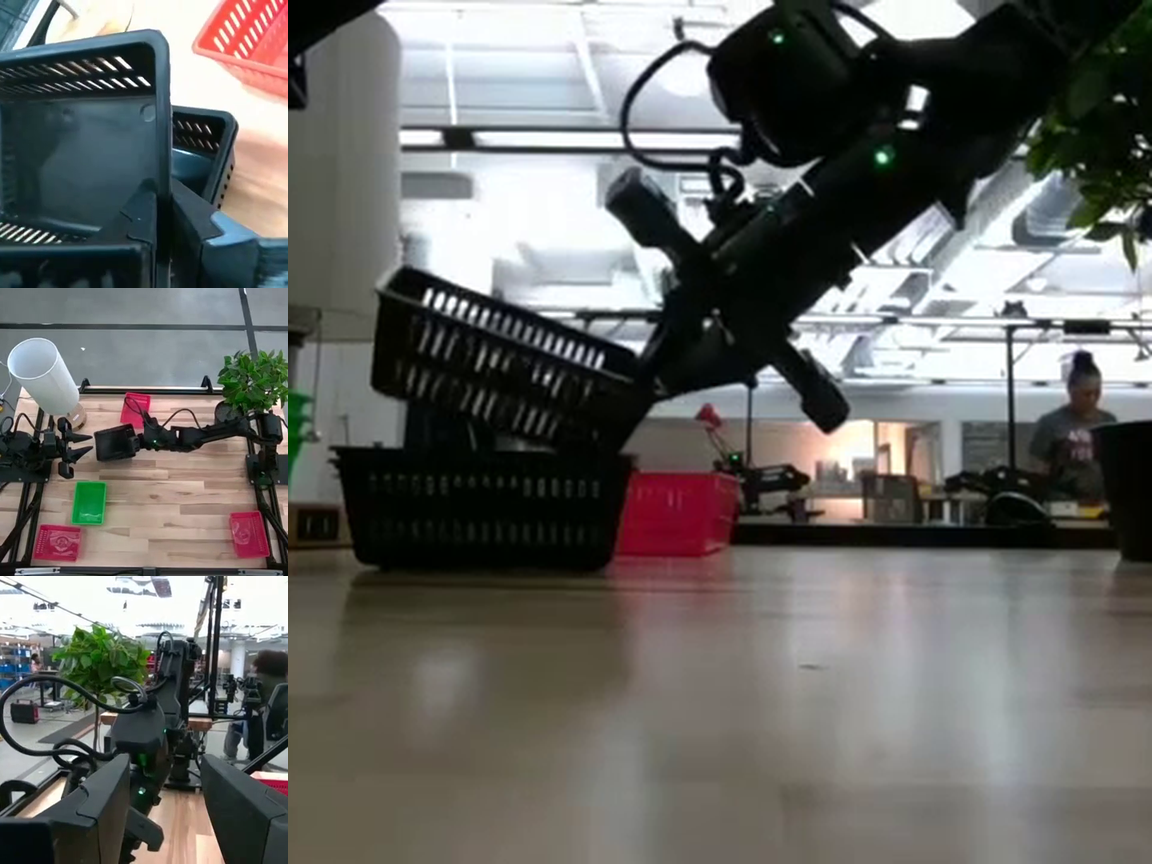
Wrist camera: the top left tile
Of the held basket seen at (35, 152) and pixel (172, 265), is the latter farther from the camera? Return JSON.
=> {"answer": false}
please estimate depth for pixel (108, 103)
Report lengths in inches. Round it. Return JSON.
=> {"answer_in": 6}
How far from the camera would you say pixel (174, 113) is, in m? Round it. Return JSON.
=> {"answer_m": 0.16}
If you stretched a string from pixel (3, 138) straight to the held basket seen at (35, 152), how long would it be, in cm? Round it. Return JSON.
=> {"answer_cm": 3}
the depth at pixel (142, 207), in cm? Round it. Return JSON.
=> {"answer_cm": 8}
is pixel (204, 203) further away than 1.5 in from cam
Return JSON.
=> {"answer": true}
